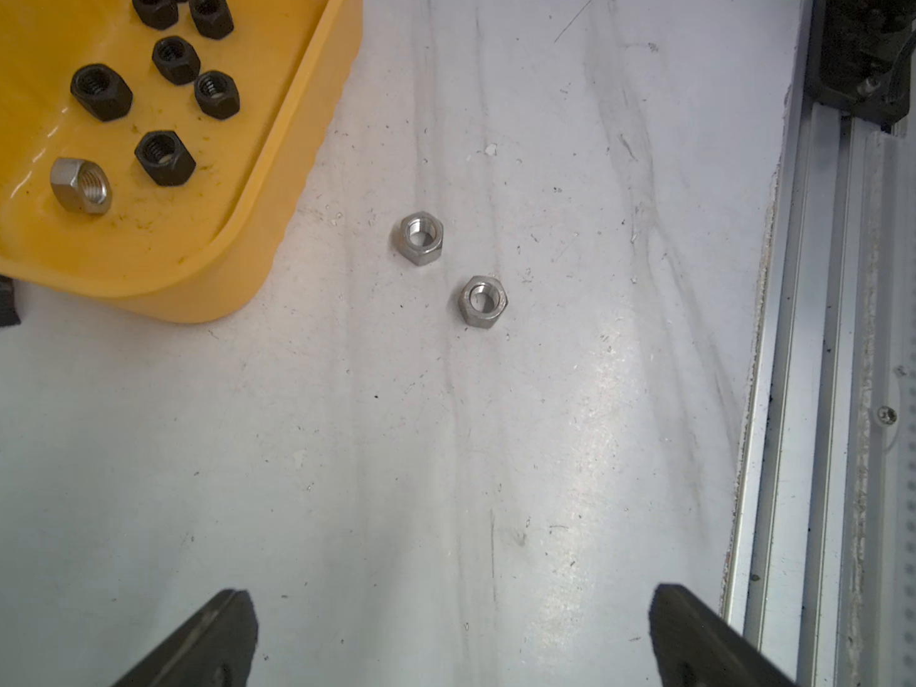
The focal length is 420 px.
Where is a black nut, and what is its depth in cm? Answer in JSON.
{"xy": [100, 89], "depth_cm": 22.8}
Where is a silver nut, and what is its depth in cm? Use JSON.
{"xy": [78, 178], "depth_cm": 20.0}
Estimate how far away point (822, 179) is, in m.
0.281
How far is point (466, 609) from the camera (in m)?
0.201
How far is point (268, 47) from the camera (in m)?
0.251
